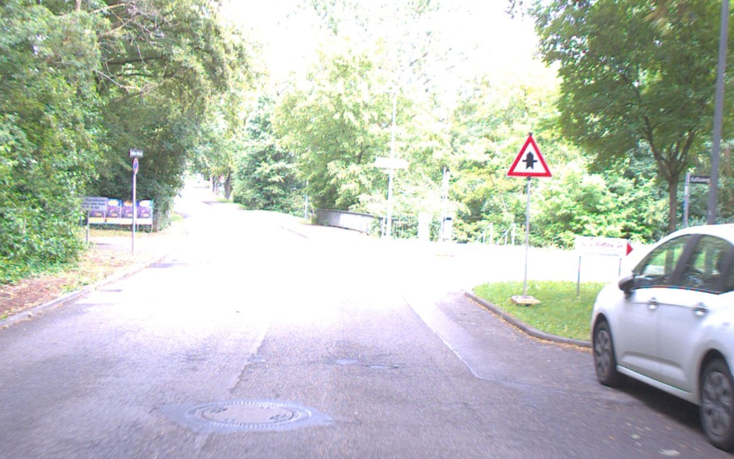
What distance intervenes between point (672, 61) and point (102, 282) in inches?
478

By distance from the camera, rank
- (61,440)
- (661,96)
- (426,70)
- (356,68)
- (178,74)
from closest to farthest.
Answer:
(61,440)
(661,96)
(178,74)
(356,68)
(426,70)

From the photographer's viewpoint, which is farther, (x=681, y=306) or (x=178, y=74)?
(x=178, y=74)

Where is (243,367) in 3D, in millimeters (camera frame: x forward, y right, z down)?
(9678, -1205, 1292)

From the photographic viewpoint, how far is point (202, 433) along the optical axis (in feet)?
22.1

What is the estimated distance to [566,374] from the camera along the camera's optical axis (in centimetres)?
977

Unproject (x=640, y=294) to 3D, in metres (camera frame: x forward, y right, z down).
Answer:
(8.51, 2.37, 0.54)

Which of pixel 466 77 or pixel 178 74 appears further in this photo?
pixel 466 77

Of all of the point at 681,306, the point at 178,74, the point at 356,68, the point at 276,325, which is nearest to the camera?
the point at 681,306

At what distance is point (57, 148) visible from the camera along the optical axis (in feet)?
65.0

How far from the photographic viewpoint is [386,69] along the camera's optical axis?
6135 centimetres

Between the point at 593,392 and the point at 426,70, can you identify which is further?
the point at 426,70

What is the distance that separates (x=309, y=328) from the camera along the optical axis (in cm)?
1329

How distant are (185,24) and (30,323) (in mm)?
14578

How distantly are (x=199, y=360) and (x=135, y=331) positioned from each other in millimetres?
2562

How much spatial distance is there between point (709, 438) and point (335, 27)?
62.0 m

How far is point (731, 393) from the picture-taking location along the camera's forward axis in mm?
6721

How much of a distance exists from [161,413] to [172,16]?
71.7 feet

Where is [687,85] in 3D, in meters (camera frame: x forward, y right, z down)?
(19.73, 6.44, -2.75)

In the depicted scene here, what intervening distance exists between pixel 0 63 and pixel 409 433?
12610 millimetres

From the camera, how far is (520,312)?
51.1ft

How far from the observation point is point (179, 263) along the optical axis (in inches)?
1049

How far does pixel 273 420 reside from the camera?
7207 millimetres
